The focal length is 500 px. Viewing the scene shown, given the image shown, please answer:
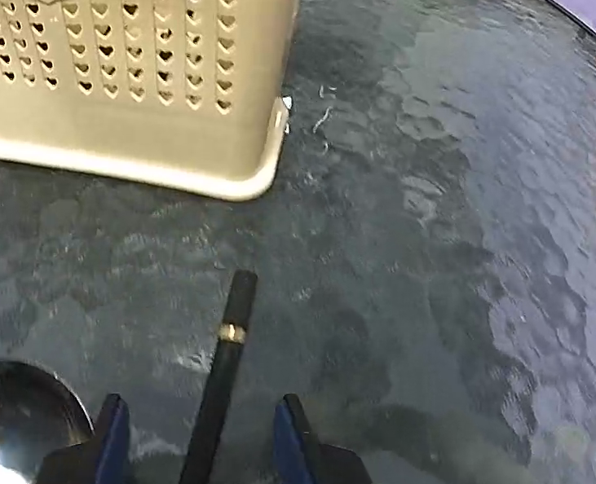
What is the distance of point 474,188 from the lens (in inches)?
7.94

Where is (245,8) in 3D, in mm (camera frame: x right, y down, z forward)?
(-11, -59, 117)

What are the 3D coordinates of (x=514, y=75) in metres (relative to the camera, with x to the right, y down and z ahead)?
(0.136, -0.101, 0.275)

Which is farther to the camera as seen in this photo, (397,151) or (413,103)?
(413,103)

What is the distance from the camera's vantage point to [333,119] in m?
0.21

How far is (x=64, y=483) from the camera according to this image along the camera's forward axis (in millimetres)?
74

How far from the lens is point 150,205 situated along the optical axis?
168 mm

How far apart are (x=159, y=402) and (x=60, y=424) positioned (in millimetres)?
33

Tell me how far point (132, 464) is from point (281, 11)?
12.5cm

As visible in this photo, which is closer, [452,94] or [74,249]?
[74,249]

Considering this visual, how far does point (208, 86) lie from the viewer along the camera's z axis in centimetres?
13.9

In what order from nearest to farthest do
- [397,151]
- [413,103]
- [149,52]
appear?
[149,52], [397,151], [413,103]

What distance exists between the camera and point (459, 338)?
156 millimetres

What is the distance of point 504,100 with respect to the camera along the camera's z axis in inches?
9.95

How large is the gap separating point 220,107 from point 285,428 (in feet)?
0.31

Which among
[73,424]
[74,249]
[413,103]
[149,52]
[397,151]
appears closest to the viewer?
[73,424]

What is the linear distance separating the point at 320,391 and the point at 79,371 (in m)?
0.07

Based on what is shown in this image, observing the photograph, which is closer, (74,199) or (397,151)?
(74,199)

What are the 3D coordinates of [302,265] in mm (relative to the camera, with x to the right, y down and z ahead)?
(1, 7, 163)

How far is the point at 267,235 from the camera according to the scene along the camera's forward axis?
0.17 meters

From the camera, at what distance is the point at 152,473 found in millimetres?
115

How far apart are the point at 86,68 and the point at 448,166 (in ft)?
0.48

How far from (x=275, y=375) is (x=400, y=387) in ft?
0.12
